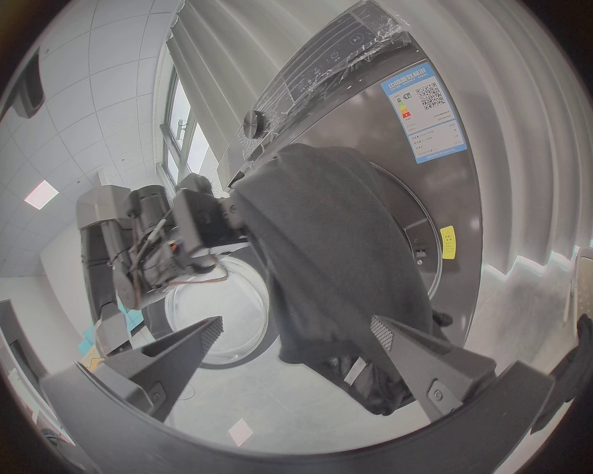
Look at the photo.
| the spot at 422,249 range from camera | 21.6 cm |
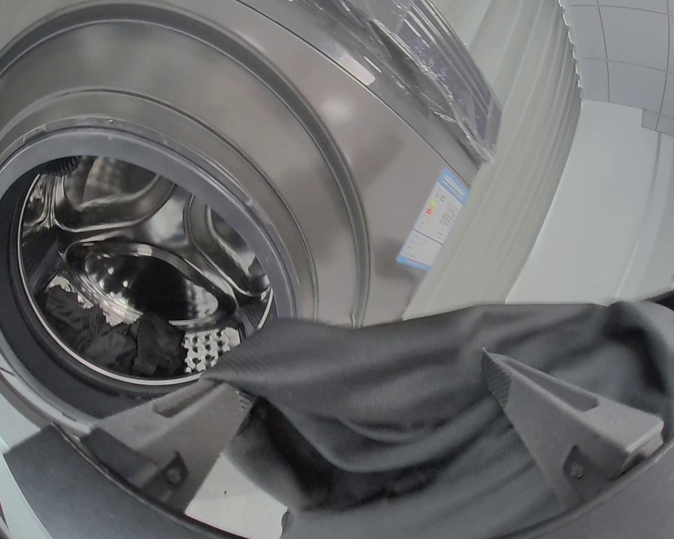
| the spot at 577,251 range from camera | 143.8 cm |
